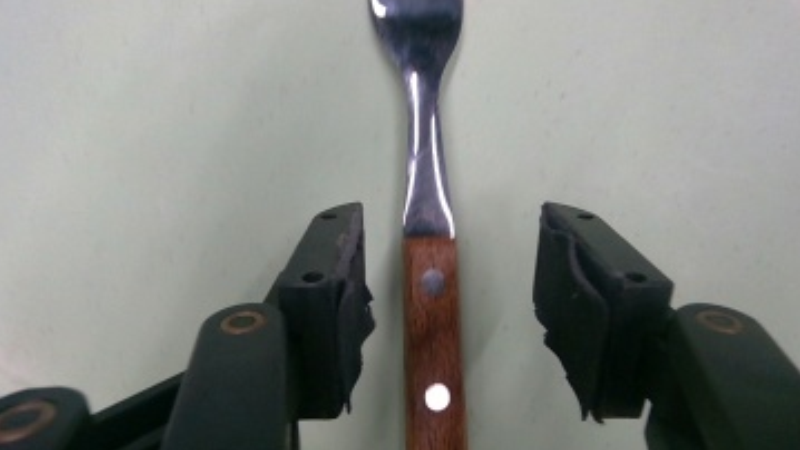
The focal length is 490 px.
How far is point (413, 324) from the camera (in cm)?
11.7
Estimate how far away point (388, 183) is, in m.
0.126
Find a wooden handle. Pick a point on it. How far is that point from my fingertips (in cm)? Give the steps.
Where the fingertips would meet: pixel (440, 242), depth ~ 10.8 cm
Wooden handle: pixel (437, 437), depth ~ 11.1 cm
Forward = object depth - fingertip depth = 11.1 - 10.8 = 0.3 cm
Right of the fingertips ~ 0.0 cm
Down from the fingertips ~ 4.5 cm
Total distance = sqrt(forward**2 + right**2 + down**2) = sqrt(0.3**2 + 0.0**2 + 4.5**2) = 4.5 cm
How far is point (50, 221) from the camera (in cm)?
11.8
